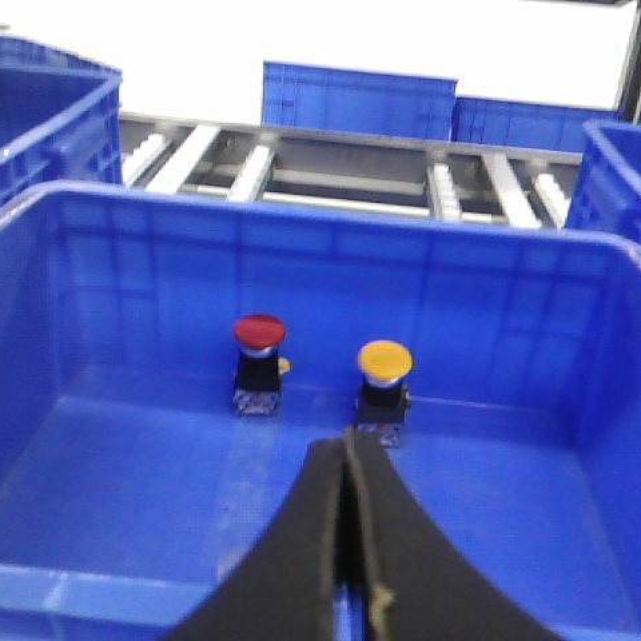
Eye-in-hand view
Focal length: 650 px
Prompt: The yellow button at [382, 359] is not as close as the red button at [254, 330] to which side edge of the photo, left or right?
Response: left

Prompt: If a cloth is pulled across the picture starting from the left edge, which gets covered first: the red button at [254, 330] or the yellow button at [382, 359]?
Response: the red button

